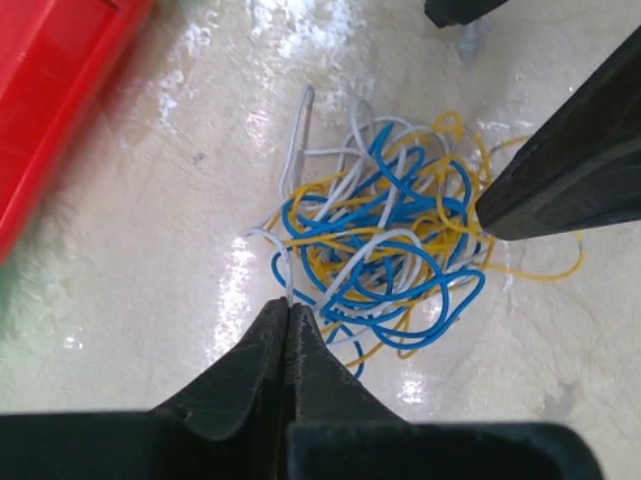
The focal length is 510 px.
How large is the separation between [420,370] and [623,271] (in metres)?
0.09

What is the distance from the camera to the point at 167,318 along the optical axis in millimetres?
215

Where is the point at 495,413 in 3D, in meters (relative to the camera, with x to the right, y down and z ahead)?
(0.076, 0.075, 0.220)

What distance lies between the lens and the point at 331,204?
19.3 centimetres

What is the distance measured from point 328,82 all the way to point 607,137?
14.4cm

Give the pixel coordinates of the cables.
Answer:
(381, 221)

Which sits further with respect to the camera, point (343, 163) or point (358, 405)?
point (343, 163)

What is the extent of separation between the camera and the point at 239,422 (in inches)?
2.68

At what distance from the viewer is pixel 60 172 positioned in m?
0.20

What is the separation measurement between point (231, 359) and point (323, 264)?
0.324 ft

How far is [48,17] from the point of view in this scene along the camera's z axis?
152 mm

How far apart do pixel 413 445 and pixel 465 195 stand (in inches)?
6.94

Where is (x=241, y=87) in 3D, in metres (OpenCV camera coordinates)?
(-0.031, -0.060, 0.197)

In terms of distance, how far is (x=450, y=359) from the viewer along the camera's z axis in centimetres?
21.6

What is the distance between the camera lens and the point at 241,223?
8.16 inches

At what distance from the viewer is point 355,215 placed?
0.19m

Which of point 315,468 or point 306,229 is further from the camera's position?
point 306,229
